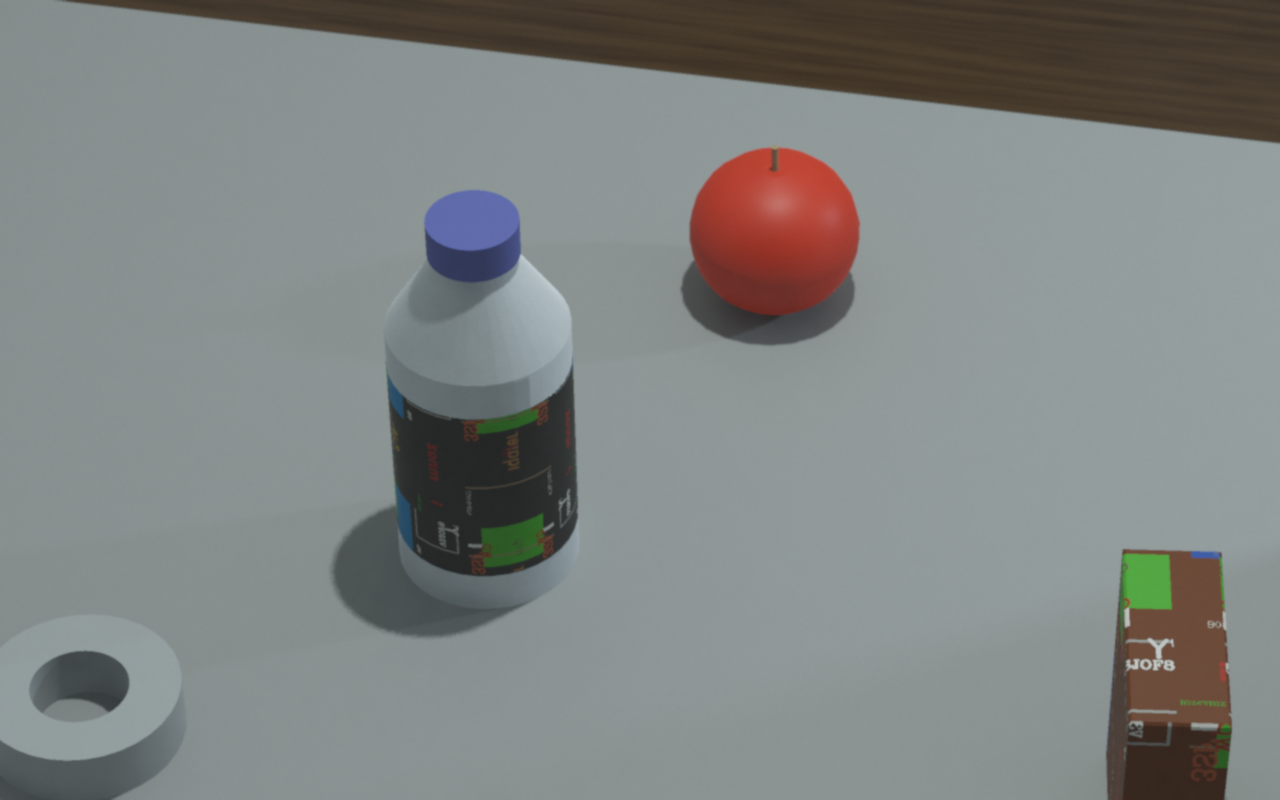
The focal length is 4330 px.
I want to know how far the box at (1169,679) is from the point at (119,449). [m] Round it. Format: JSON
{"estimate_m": 0.4}
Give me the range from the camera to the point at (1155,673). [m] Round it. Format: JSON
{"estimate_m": 1.3}
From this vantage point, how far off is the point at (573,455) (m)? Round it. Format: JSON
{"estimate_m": 1.4}
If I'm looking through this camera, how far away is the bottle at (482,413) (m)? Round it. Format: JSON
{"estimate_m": 1.4}
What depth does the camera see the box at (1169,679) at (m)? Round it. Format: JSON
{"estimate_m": 1.3}
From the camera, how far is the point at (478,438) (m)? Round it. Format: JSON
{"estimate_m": 1.4}
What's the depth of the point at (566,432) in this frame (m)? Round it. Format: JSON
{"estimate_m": 1.4}
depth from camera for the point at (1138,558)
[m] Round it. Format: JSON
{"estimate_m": 1.3}
